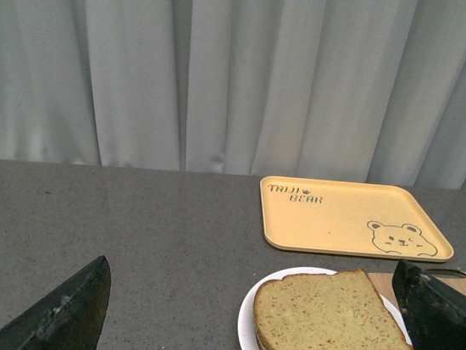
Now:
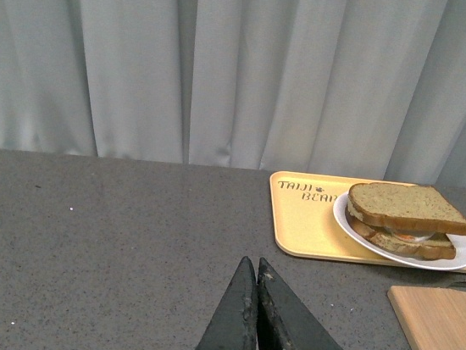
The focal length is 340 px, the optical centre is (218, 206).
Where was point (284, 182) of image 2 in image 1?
[273, 186]
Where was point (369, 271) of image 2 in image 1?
[350, 262]
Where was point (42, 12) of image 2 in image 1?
[53, 36]
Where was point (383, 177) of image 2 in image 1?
[365, 180]
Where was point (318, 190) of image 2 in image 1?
[305, 192]
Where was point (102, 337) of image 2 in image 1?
[109, 319]
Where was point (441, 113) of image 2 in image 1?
[414, 121]
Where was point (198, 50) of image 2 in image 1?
[192, 67]
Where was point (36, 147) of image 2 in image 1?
[45, 158]
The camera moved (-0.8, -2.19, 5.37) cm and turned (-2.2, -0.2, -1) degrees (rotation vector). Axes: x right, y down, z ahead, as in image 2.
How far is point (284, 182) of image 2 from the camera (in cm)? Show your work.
Same point in image 1: (273, 186)
Lens distortion: small
With the camera's turn undone = (273, 186) rotated by (2.2, 0.2, 1) degrees = (275, 174)
Shift in x = 275 - 284 = -9 px, too small to triangulate
Estimated depth ≈ 65.4 cm
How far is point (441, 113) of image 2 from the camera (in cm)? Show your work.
Same point in image 1: (414, 121)
Lens distortion: small
With the camera's turn undone = (414, 121) rotated by (2.2, 0.2, 1) degrees = (419, 110)
Shift in x = 419 - 441 = -22 px
Pixels from centre = 419 - 218 = 201 px
Depth = (focal length × move right - pixels from centre × move ahead) / shift = (340 × (-0.8) - 201 × 5.37) / (-22) = (-272 - 1079.37) / (-22) = -1351.37 / (-22) = 61.4 cm
